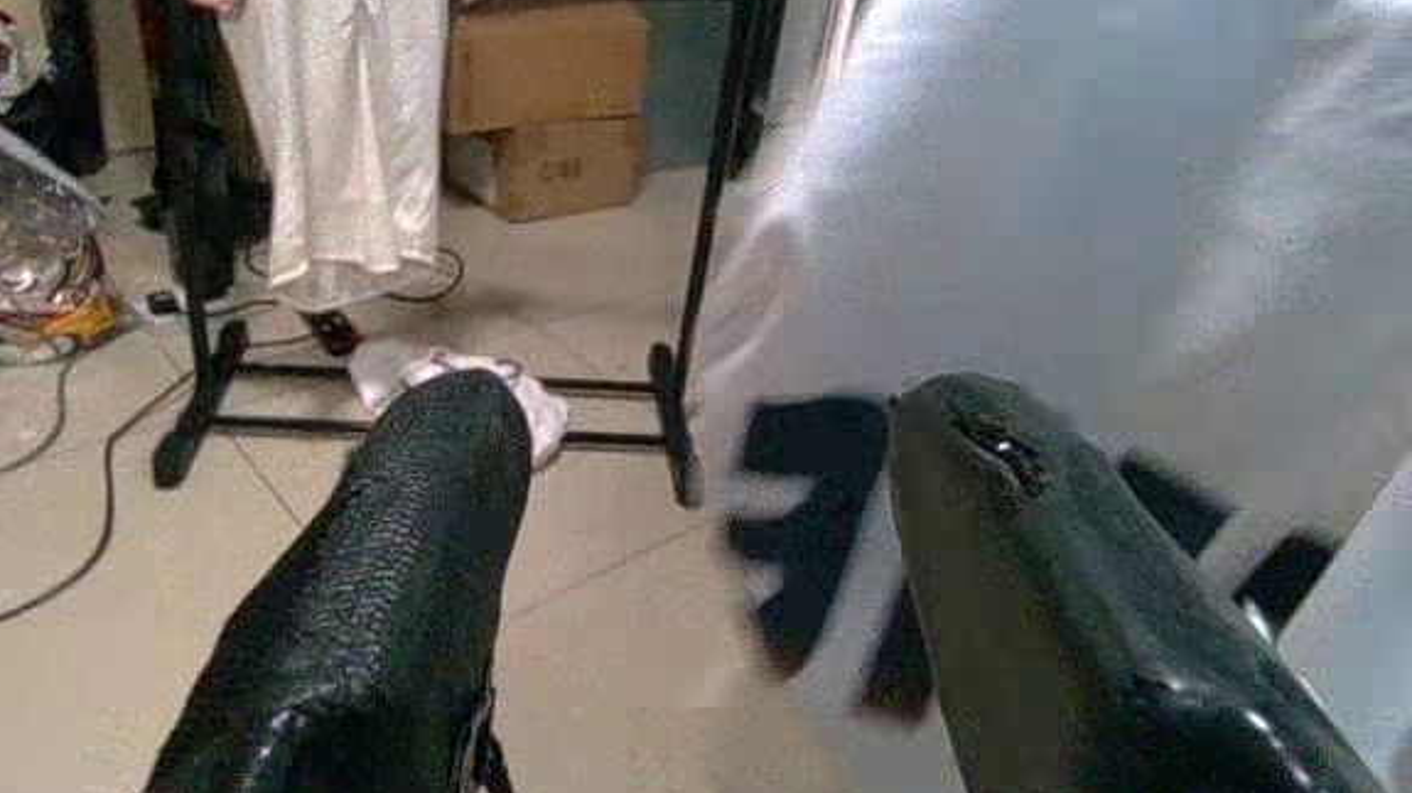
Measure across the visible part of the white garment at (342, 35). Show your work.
Actual size ≈ 27.0 cm
Edges: (227, 40), (446, 32)
Apparent size = √((446 - 227)² + (40 - 32)²) = 219 px
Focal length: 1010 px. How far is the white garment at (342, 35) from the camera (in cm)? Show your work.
Depth = focal length · actual size / apparent size = 1010 · 27.0 / 219 = 124.5 cm
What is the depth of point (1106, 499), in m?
0.072
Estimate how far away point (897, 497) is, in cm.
10.1
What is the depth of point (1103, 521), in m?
0.070
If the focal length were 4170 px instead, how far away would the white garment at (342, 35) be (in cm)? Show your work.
Depth = focal length · actual size / apparent size = 4170 · 27.0 / 219 = 514.1 cm
